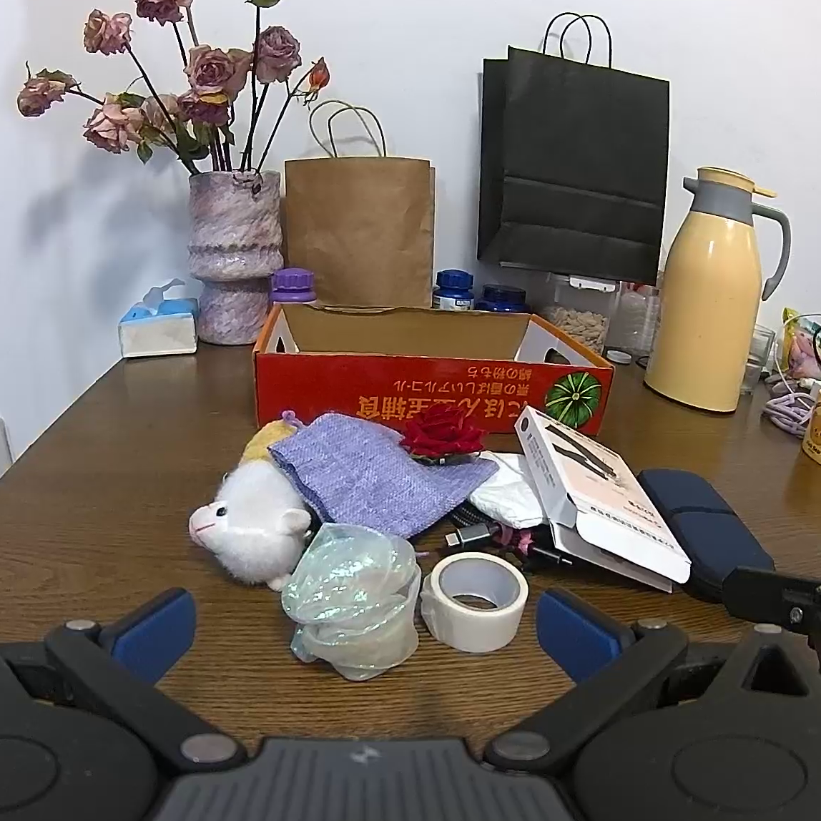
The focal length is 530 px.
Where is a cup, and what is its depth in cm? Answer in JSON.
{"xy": [350, 603], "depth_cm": 21.1}
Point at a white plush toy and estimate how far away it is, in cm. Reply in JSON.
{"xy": [253, 524], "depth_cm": 26.3}
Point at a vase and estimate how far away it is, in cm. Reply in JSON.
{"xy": [235, 256], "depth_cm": 62.9}
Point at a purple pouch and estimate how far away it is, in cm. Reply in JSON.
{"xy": [371, 470], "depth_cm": 30.4}
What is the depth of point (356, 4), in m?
0.568
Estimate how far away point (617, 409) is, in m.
0.553
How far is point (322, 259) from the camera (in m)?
0.695
